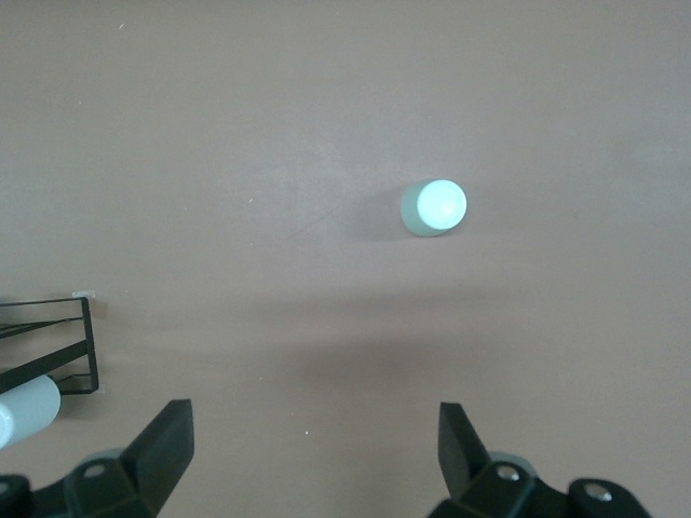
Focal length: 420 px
Operator: The surface at <488, 127> — depth?
Robot: 544 mm.
Operator: Where along the depth axis is the surface at <272, 133>, counting from the camera?
Robot: 544 mm.
Operator: dist the surface at <488, 127> to the surface at <51, 366>?
Robot: 608 mm.
Operator: Estimate the camera's range to the surface at <51, 366>.
Robot: 479 mm.
Operator: What is the Euclidean distance between the surface at <90, 220> and the surface at <391, 123>?
Robot: 420 mm.
Operator: distance from camera to the surface at <121, 299>?
Robot: 562 mm.
